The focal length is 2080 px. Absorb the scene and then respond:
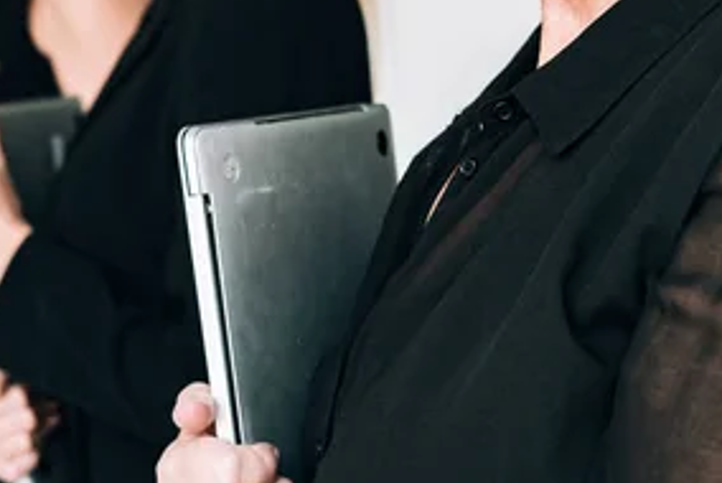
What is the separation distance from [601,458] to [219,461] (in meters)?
0.40

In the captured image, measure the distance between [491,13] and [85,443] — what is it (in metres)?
2.97

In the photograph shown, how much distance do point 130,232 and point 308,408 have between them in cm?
70

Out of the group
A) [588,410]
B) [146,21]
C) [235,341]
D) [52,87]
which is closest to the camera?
[588,410]

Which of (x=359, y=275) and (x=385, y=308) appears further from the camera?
(x=359, y=275)

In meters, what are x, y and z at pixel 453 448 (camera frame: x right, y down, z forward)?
(0.05, 0.12, 1.16)

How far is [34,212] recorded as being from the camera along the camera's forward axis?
8.49 feet

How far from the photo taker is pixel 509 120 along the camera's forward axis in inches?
51.2

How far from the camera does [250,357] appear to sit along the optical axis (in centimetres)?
152

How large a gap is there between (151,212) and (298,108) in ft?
0.66

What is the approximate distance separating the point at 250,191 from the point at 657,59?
1.39 feet

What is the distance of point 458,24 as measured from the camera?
5257 mm

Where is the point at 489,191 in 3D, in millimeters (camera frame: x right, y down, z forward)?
(77, -30, 1255)

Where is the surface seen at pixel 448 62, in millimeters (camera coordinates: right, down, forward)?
(220, -451, 5263)

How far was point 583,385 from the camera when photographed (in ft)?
3.63

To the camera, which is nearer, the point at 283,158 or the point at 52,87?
the point at 283,158

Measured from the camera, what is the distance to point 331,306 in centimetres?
161

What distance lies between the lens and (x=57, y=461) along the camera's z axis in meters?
2.50

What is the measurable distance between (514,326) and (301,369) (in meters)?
0.45

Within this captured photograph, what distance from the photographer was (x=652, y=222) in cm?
108

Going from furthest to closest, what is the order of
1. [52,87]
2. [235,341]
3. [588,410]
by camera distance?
[52,87] > [235,341] > [588,410]

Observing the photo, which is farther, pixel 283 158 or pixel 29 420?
pixel 29 420

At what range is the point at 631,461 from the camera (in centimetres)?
105
